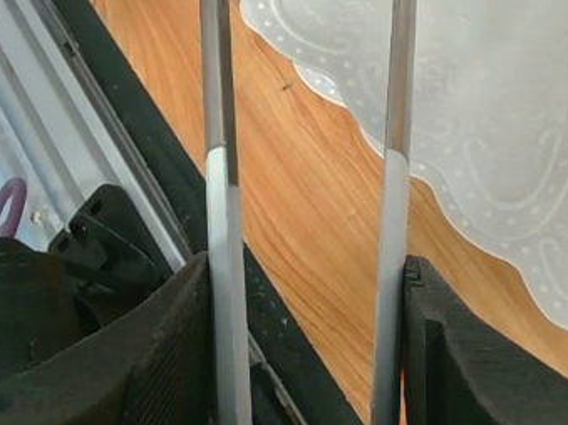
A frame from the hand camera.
1. the depth at the point at x=506, y=4? [cm]
20.0 centimetres
2. the depth at the point at x=129, y=405? [cm]
8.1 centimetres
3. the depth at the point at x=255, y=191? [cm]
40.0 centimetres
4. the depth at the point at x=144, y=419? [cm]
8.4 centimetres
5. the depth at the point at x=501, y=420? [cm]
6.7 centimetres
6. the depth at the point at x=345, y=283? [cm]
36.6 centimetres
